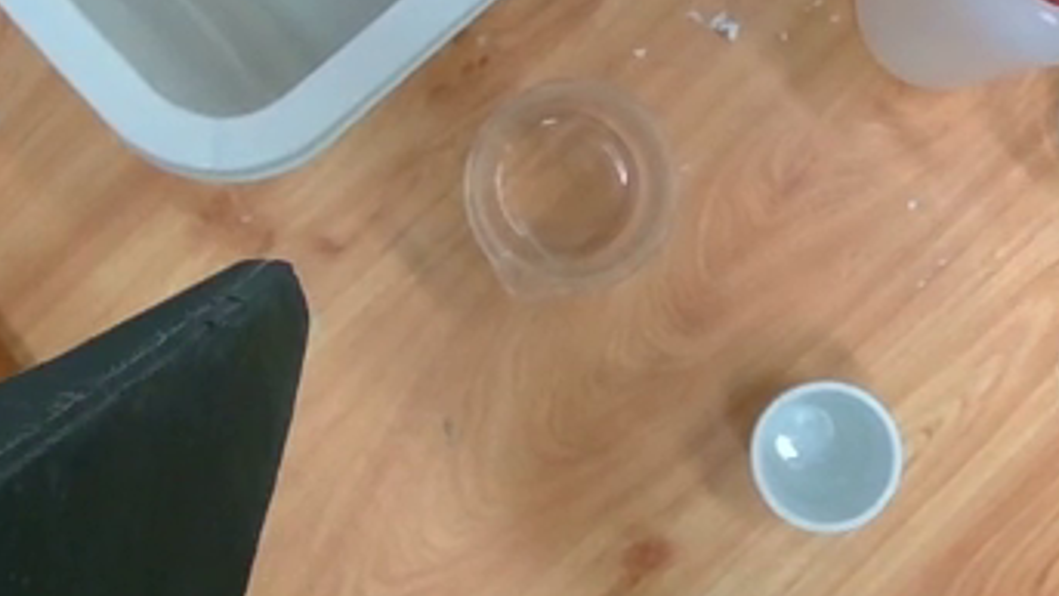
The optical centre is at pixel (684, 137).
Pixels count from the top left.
Q: Assuming the axes x right, y down, z forward, what is the location of the tiny white cup in cm relative to the camera?
A: 4.4, 9.6, 40.9
